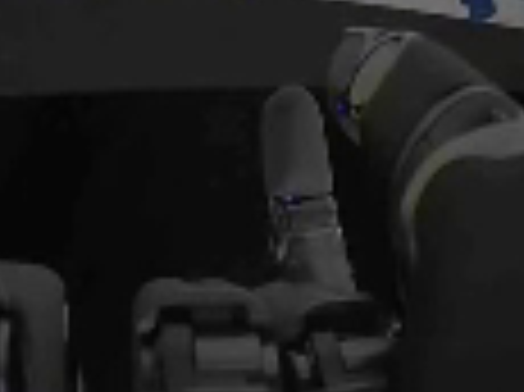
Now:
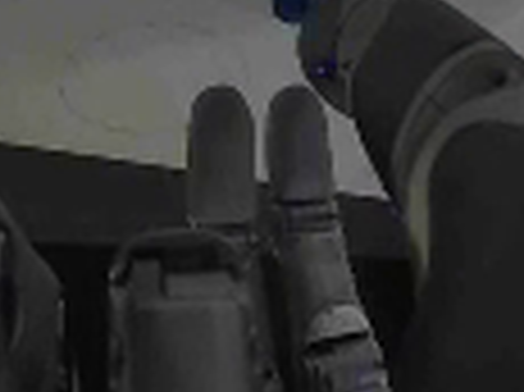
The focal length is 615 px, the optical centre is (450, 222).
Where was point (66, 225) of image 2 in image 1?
[190, 68]
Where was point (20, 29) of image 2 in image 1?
out of view
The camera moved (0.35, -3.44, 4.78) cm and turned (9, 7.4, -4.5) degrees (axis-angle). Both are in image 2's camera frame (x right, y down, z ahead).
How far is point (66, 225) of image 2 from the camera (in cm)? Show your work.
In image 1: (190, 68)
Lens distortion: too large to triangulate
Depth: about 27.4 cm
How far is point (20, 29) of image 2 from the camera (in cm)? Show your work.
In image 1: out of view, so can't triangulate
Depth: about 14.0 cm
